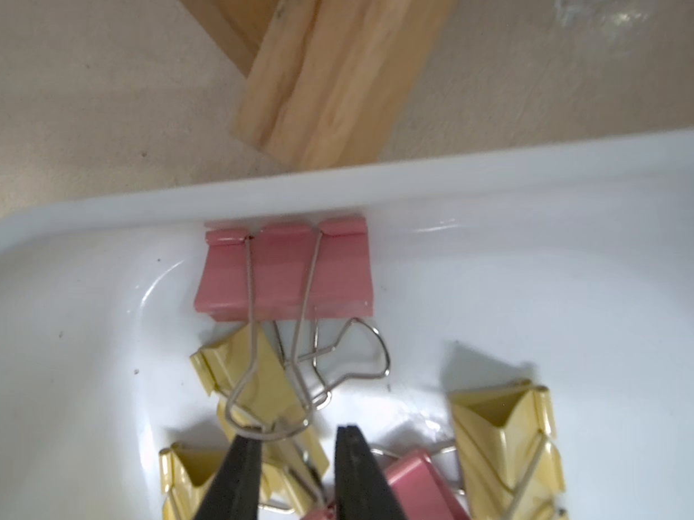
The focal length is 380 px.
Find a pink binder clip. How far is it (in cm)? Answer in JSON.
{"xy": [283, 247], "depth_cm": 10.4}
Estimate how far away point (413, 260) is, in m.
0.115
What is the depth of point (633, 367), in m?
0.110
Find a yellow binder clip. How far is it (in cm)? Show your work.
Location: (503, 419)
Endpoints: (465, 489), (562, 473)
Size in the image = √((562 - 465)² + (489 - 473)²) = 98 px
Actual size ≈ 2.8 cm
Depth = focal length · actual size / size in the image = 380 · 2.8 / 98 = 10.9 cm
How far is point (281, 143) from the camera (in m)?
0.068
